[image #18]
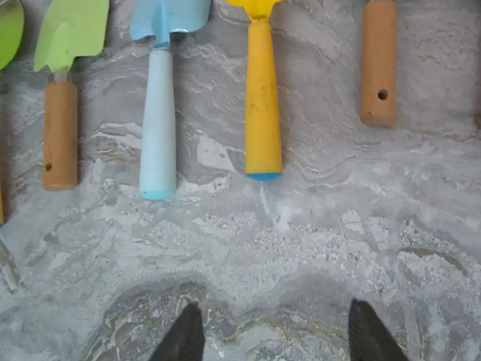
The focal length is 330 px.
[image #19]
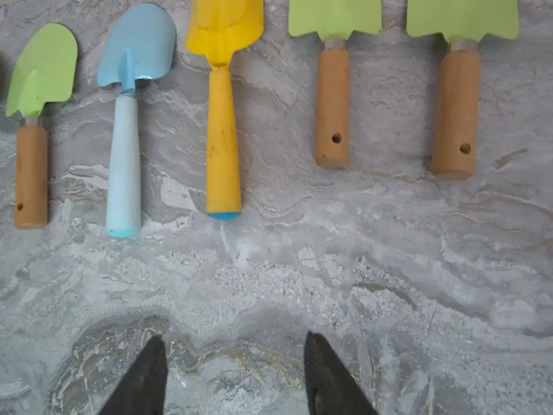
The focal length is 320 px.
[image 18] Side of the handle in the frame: left.
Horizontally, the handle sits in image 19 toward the left.
